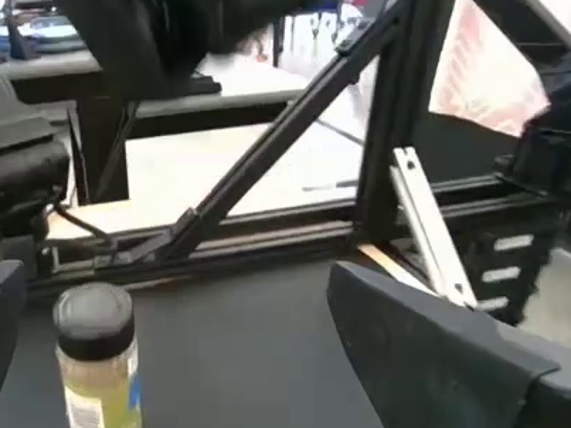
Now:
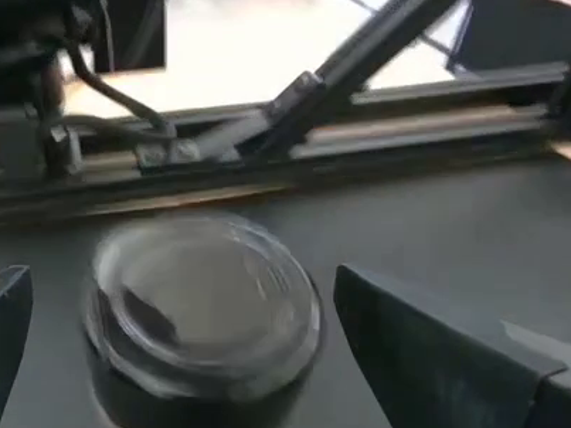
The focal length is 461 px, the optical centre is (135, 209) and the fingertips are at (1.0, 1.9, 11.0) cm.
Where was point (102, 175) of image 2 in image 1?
[72, 273]
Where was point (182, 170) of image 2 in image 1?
[120, 269]
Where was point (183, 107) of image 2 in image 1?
[124, 228]
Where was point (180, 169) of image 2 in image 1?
[119, 268]
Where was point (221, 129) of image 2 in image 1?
[146, 243]
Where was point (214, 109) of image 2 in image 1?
[142, 229]
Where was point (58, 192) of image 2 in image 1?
[44, 284]
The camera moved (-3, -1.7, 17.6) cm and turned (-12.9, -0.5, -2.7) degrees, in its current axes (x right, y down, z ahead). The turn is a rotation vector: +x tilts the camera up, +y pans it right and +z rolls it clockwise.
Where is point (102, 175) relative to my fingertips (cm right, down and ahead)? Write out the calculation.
Same point in image 1: (72, 273)
Lens distortion: small, but the shift is too small to rely on once the turn is undone
Depth ~ 24.6 cm
Right of the camera = (x - centre x) * depth / focal length = (102 - 135) * 24.6 / 461 = -1.8 cm
Down from the camera = (y - centre y) * depth / focal length = (175 - 209) * 24.6 / 461 = -1.8 cm
Offset = (right, down, depth) - fingertips = (-1.8, -1.8, 24.6) - (1.0, 1.9, 11.0) = (-2.8, -3.7, 13.6) cm
Between the fingers? no
